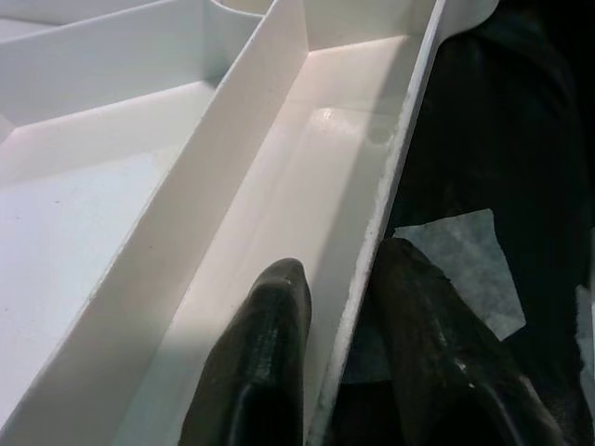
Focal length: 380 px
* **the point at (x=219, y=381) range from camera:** 6.1 centimetres
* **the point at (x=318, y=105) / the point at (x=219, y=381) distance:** 14.3 centimetres
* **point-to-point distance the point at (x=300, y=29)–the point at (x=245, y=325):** 16.8 centimetres
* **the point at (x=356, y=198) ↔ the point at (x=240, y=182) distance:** 5.1 centimetres
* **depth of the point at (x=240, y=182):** 15.9 centimetres
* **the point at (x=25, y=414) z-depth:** 8.4 centimetres
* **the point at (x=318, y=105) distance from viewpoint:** 17.7 centimetres
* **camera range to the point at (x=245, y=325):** 6.8 centimetres
